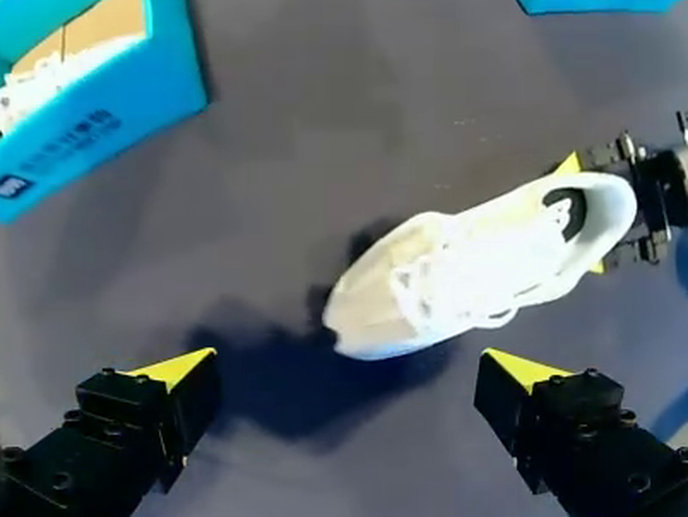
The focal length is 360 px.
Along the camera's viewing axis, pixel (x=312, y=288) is 34 cm out.
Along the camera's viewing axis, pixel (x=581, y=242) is 29 cm out.
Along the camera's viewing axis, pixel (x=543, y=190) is 26 cm out.
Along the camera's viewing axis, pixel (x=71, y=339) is 35 cm out.
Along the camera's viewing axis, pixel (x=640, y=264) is 33 cm out.
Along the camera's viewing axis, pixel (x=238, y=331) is 34 cm out.
